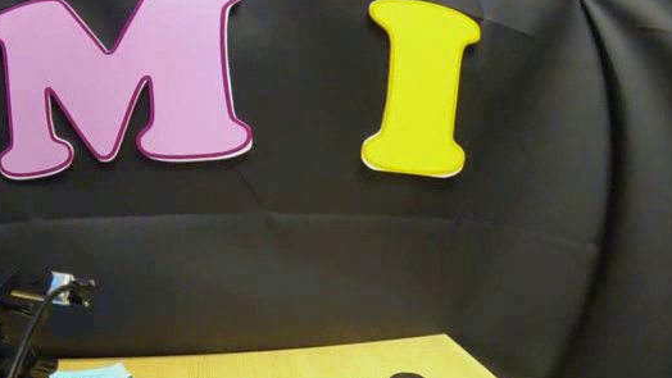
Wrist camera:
How far would I have to move to get from pixel (186, 98) to pixel (403, 173) in a straight line? Answer in centimeters.
=> In the real scene, pixel (186, 98) and pixel (403, 173) are separated by 32 centimetres, point to point.
Please identify which of pixel (137, 377) and pixel (403, 173) is nearest the camera.
=> Pixel (137, 377) and pixel (403, 173) differ in depth, and the closer of them is pixel (137, 377).
In the actual world, pixel (137, 377) is how far from pixel (536, 164)? Answer in centimeters.
=> The direct distance between pixel (137, 377) and pixel (536, 164) works out to 76 centimetres.
Which is farther away in this picture, pixel (443, 122) or pixel (87, 235)?
=> Measured from the camera, the farther of pixel (443, 122) and pixel (87, 235) is pixel (443, 122).
Which is the more distant of pixel (536, 164) and pixel (118, 332)?
=> Between pixel (536, 164) and pixel (118, 332), the greater distance from the camera belongs to pixel (536, 164).
Quick one: depth of pixel (186, 98)? Answer in centimeters.
=> From where the picture was taken, pixel (186, 98) is about 50 centimetres away.
